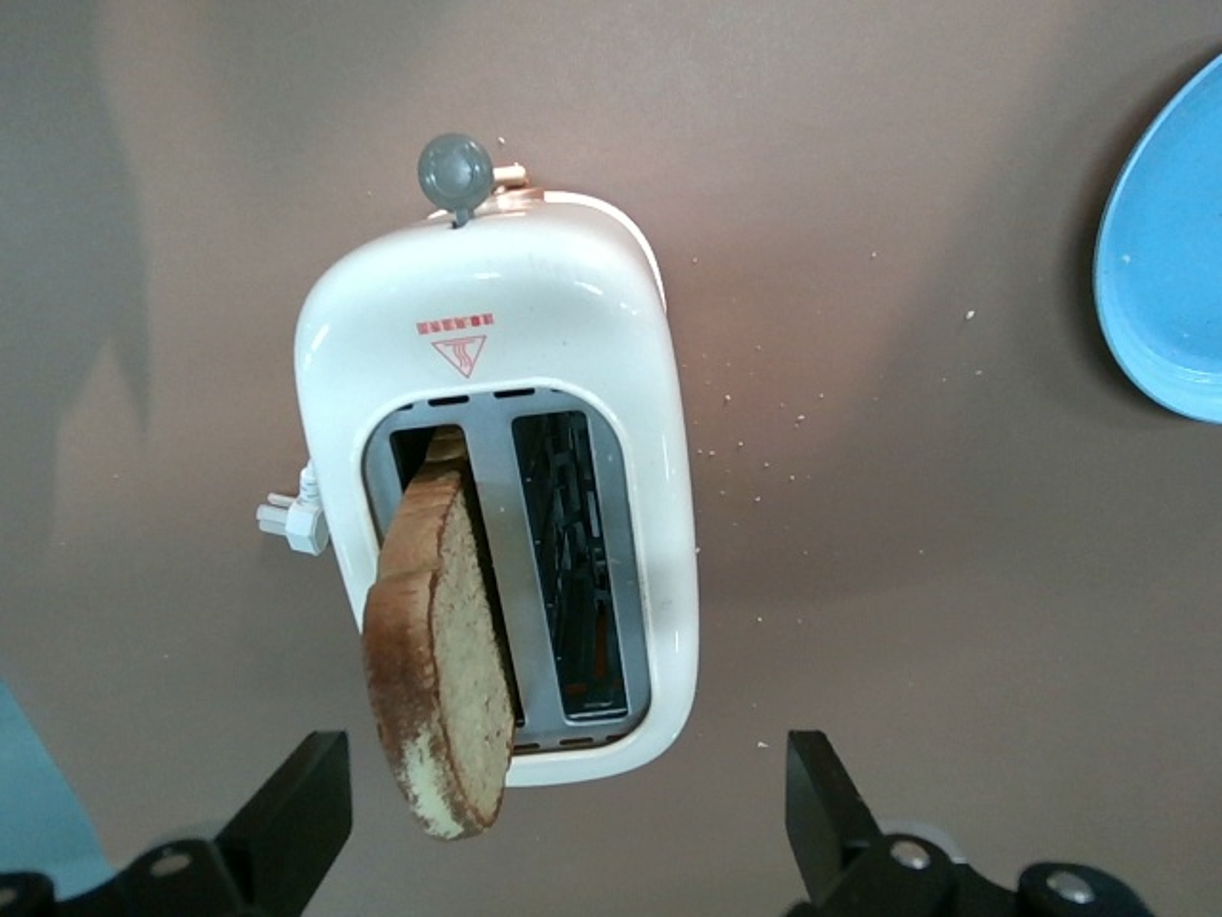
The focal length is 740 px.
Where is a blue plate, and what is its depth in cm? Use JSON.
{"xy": [1159, 237], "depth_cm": 37.4}
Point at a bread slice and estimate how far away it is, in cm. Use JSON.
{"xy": [434, 669], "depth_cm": 20.2}
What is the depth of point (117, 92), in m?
0.348
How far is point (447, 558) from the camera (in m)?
0.229
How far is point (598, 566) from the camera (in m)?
0.277
